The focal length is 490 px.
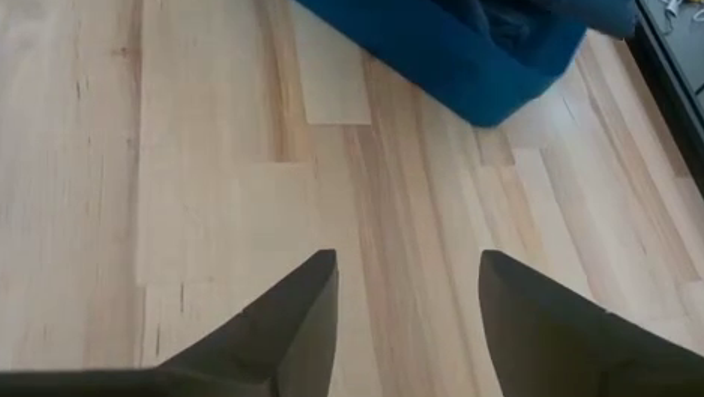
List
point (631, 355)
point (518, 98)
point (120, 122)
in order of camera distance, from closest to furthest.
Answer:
point (631, 355) < point (120, 122) < point (518, 98)

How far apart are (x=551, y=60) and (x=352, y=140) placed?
14.1 cm

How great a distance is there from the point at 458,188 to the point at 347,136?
7.6 cm

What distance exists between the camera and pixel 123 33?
0.290m

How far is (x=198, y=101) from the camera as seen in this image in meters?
0.283

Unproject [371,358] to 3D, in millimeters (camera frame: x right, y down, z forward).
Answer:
(10, 80, 244)

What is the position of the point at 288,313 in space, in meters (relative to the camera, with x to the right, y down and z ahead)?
(-0.009, 0.017, 0.073)

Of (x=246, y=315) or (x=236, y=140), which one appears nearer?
(x=246, y=315)

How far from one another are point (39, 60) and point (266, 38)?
12.8 centimetres

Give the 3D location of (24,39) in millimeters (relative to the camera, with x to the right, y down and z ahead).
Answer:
(-181, -88, 272)

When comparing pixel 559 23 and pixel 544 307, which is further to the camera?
pixel 559 23

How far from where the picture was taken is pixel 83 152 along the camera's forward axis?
25.3 centimetres

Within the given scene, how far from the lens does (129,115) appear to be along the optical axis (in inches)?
10.56

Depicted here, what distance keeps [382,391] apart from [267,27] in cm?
23.1

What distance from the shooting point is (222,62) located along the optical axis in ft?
0.978

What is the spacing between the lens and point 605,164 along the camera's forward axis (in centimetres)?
34.4

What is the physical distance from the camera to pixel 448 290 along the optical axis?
0.271 m

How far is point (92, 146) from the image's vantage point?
0.839 ft

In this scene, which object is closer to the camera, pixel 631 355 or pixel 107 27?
pixel 631 355

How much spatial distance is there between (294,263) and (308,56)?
0.462 ft

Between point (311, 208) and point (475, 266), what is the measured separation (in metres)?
0.100

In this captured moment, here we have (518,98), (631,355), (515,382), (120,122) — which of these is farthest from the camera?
(518,98)

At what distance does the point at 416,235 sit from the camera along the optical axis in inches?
11.05
